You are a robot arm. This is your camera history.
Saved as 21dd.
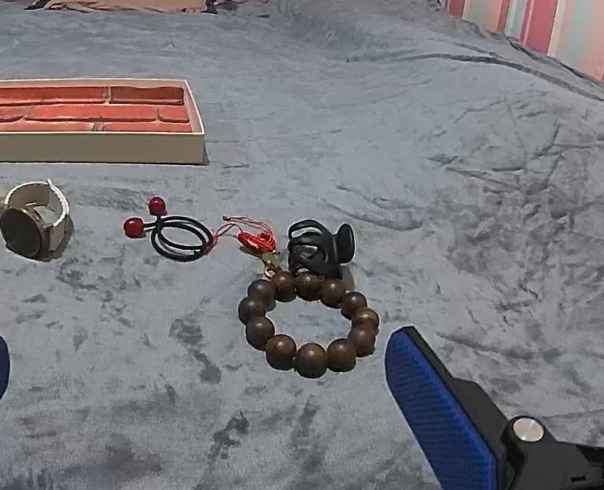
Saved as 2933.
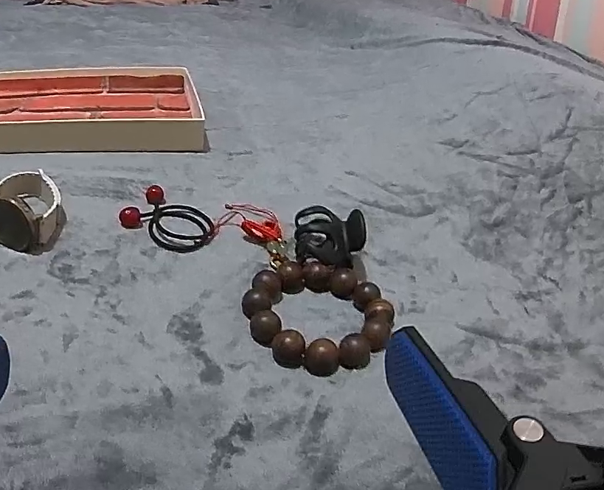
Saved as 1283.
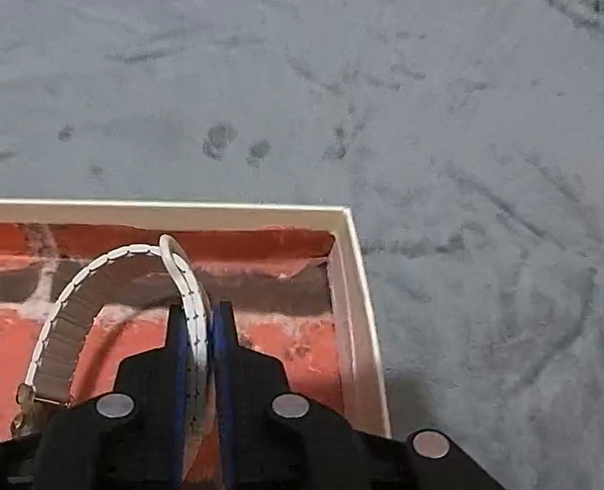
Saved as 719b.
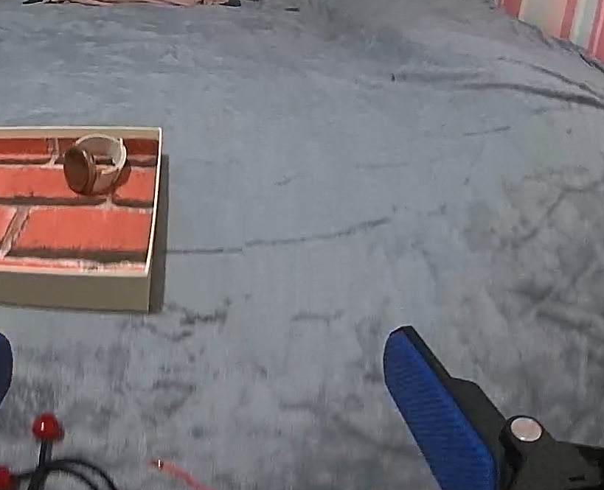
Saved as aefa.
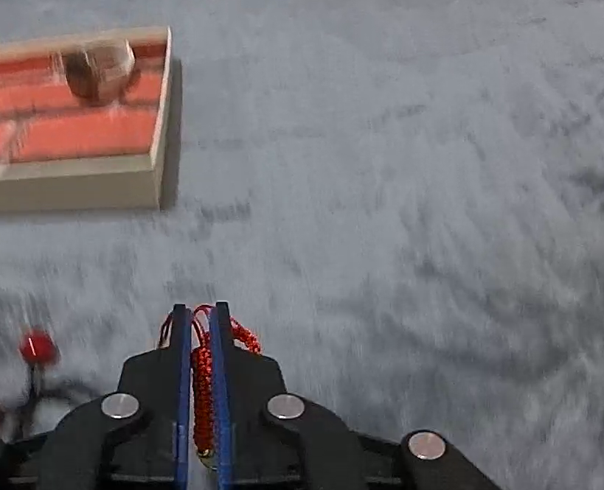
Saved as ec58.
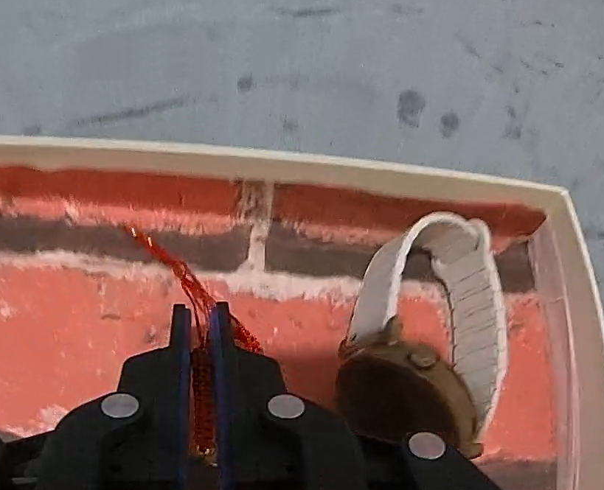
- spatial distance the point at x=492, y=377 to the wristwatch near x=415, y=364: 42 mm.
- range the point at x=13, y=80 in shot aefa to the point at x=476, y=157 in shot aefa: 425 mm.
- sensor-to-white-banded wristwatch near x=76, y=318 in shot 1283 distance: 123 mm.
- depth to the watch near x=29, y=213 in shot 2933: 268 mm.
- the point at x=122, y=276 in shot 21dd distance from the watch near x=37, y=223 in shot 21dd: 74 mm.
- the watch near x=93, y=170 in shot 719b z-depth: 373 mm.
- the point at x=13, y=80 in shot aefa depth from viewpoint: 367 mm.
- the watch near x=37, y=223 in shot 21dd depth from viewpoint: 287 mm.
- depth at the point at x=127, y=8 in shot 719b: 1204 mm.
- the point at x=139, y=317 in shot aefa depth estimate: 200 mm.
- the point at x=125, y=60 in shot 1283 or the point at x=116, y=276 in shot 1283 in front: The point at x=116, y=276 in shot 1283.
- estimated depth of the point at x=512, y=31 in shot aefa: 431 mm.
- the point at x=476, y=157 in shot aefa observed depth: 302 mm.
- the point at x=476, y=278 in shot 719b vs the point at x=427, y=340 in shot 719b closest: The point at x=427, y=340 in shot 719b.
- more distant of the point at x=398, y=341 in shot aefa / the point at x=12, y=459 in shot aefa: The point at x=398, y=341 in shot aefa.
